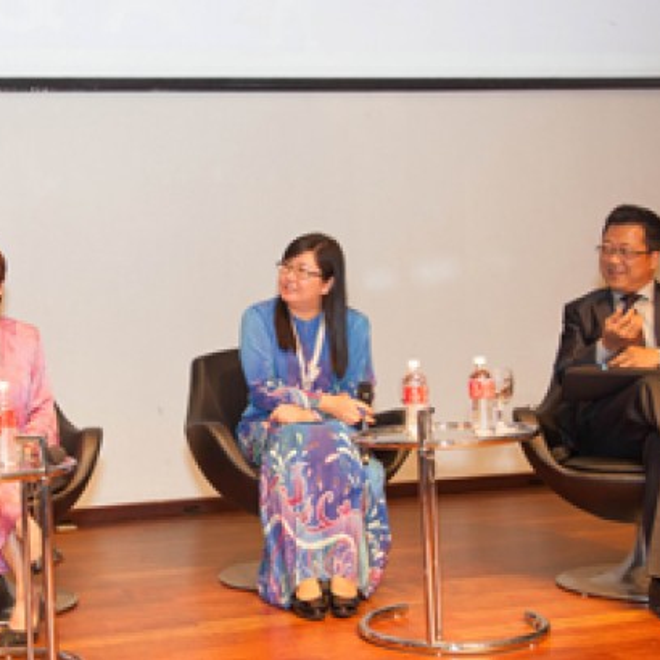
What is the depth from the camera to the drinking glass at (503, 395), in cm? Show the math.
Opposite edges: (504, 367), (505, 424)
Physical span across the line of sight: about 17.4 cm
Span in pixels = sqrt((505 - 504)^2 + (424 - 367)^2) = 57 px
Focal length: about 1410 px
Depth = focal length * physical span / span in pixels = 1410 * 17.4 / 57 = 430.4 cm
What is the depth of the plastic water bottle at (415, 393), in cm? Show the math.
Opposite edges: (412, 358), (417, 436)
Physical span across the line of sight: about 23.7 cm
Span in pixels = sqrt((417 - 412)^2 + (436 - 358)^2) = 78 px
Depth = focal length * physical span / span in pixels = 1410 * 23.7 / 78 = 428.4 cm
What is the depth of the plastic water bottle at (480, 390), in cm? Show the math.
Opposite edges: (482, 356), (482, 434)
Physical span across the line of sight: about 23.3 cm
Span in pixels = 434 - 356 = 78 px
Depth = focal length * physical span / span in pixels = 1410 * 23.3 / 78 = 421.2 cm
